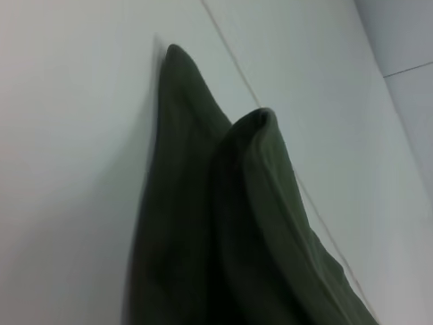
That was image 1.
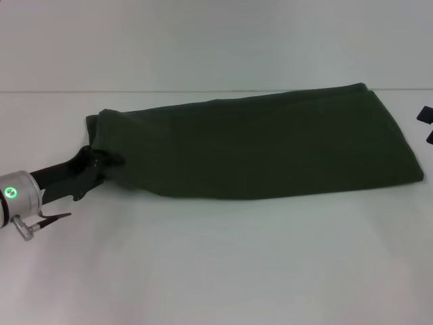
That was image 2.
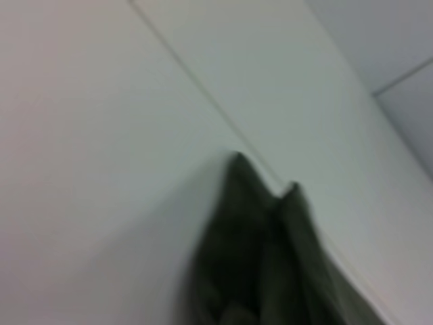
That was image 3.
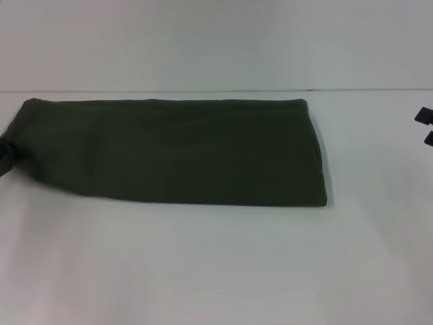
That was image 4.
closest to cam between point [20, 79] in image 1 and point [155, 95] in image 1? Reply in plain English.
Depth-wise, of point [20, 79] in image 1 and point [155, 95] in image 1, the nearer is point [20, 79] in image 1.
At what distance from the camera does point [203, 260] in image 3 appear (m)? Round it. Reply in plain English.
The camera sees point [203, 260] in image 3 at a depth of 0.24m.
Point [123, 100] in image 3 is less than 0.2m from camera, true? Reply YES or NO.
NO
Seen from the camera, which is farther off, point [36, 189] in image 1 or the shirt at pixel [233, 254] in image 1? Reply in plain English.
Of point [36, 189] in image 1 and the shirt at pixel [233, 254] in image 1, the one farther from the camera is the shirt at pixel [233, 254] in image 1.
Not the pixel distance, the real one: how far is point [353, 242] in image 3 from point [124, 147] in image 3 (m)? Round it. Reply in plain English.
Taking depth into account, point [353, 242] in image 3 and point [124, 147] in image 3 are 0.29m apart.
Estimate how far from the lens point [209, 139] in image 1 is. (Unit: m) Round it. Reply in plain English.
Looking through the camera, point [209, 139] in image 1 is about 0.27m away.
